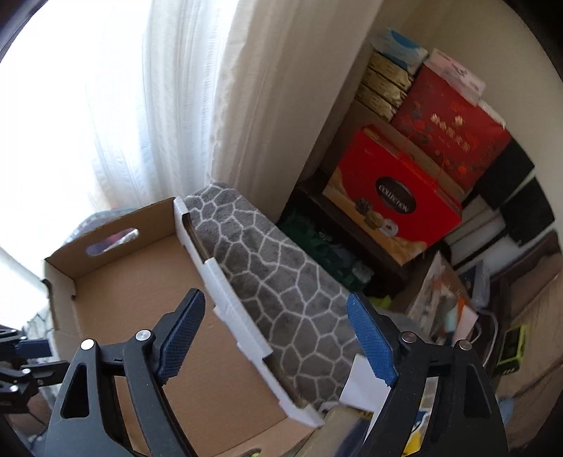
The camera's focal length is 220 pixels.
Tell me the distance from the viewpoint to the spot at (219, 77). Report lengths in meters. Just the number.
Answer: 0.205
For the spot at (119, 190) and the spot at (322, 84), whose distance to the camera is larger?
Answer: spot at (119, 190)
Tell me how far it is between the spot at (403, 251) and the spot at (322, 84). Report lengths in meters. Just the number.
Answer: 0.470
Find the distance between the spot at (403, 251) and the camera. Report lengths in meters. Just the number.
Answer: 0.531
